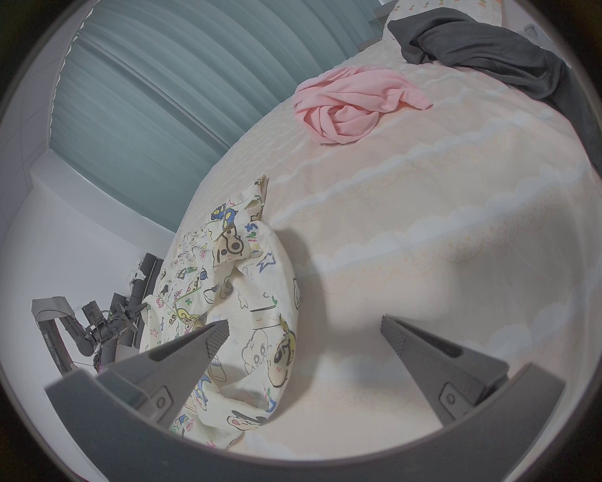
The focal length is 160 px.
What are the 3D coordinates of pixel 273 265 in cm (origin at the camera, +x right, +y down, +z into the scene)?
(-2.2, 1.9, 12.4)

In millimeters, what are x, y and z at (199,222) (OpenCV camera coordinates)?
(-353, -65, 506)

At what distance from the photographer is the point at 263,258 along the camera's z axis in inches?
5.41

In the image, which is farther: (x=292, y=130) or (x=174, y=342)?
(x=292, y=130)

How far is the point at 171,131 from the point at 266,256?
1696mm

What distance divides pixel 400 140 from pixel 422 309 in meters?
0.158

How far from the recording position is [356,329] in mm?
92

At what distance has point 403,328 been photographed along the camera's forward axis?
64 mm

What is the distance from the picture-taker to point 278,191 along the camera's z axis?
230mm

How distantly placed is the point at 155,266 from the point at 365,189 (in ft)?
8.401

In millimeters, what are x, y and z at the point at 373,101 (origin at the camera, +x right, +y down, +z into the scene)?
(90, -173, 151)

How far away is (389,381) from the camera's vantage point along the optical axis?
0.065m

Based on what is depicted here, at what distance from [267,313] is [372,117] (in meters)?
0.251

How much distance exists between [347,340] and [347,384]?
28 millimetres

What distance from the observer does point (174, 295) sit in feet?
1.116

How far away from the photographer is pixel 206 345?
0.225 ft

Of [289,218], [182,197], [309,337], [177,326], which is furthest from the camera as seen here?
[182,197]

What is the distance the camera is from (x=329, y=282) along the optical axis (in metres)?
0.118

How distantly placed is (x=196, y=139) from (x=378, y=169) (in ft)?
5.281

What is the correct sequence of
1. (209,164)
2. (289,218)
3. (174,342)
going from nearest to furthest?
1. (174,342)
2. (289,218)
3. (209,164)

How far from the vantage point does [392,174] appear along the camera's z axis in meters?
0.124

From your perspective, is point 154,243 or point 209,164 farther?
point 154,243

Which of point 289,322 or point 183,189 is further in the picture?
point 183,189
